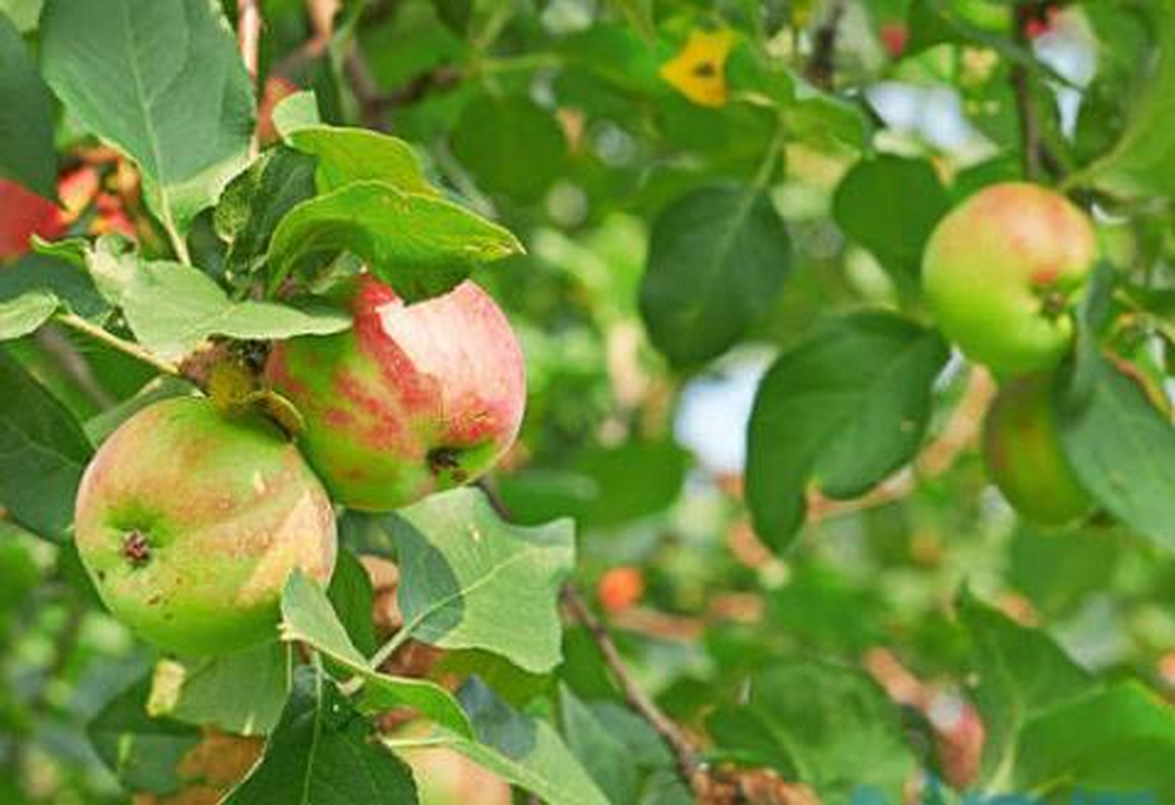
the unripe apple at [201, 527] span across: 6 cm
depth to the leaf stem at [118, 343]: 77 cm
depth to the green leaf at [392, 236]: 75 cm
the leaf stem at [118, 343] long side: 3 cm
